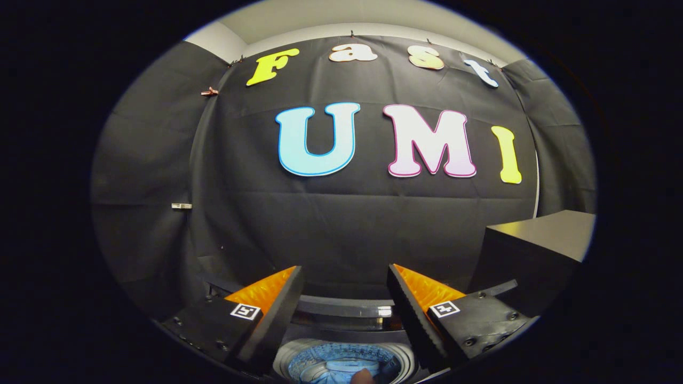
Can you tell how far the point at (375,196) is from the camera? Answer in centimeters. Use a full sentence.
The distance from the camera to the point at (375,196) is 58.6 centimeters.

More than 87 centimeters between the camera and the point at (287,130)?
no

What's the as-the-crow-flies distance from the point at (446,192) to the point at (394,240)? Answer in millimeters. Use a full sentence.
A straight line from the point at (446,192) to the point at (394,240) would be 275 millimeters long.

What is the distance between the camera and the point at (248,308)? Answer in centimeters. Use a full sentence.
From where the picture was taken, the point at (248,308) is about 6.6 centimeters away.

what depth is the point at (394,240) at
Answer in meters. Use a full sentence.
The camera is separated from the point at (394,240) by 0.582 meters.

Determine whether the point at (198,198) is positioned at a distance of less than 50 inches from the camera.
yes

